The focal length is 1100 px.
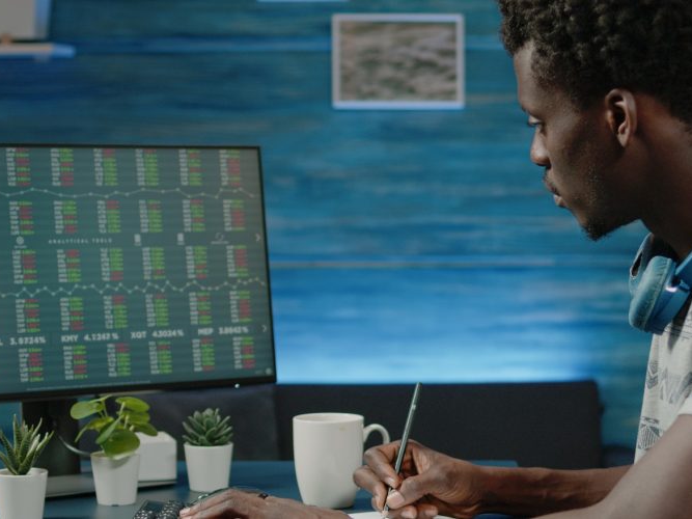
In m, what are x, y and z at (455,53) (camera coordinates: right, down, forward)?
(0.36, -0.67, 3.56)

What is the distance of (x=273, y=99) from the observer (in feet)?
11.9

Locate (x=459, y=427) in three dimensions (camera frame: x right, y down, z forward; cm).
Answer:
(35, 51, 336)

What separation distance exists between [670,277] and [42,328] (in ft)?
3.08

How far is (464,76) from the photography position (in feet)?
11.8

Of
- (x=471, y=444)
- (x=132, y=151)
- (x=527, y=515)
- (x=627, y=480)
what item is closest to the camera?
(x=627, y=480)

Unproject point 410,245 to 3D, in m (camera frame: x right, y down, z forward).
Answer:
(0.21, -0.05, 3.61)

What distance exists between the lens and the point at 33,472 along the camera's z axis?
1.45 metres

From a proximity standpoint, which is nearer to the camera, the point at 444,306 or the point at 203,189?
the point at 203,189

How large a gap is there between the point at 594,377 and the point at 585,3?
2.66 m

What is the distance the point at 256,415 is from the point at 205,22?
1.31 m

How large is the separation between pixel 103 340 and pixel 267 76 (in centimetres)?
208

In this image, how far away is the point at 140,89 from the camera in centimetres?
366

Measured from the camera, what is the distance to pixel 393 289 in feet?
11.9

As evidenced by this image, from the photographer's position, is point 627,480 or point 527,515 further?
point 527,515

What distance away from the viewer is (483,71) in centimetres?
359

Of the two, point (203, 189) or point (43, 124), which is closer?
point (203, 189)

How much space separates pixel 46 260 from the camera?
1.68 meters

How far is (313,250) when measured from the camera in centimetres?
363

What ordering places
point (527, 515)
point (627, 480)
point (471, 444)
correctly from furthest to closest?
point (471, 444)
point (527, 515)
point (627, 480)

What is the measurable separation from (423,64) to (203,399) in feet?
4.20

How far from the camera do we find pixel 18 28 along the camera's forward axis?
3505 mm

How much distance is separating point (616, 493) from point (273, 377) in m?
0.87
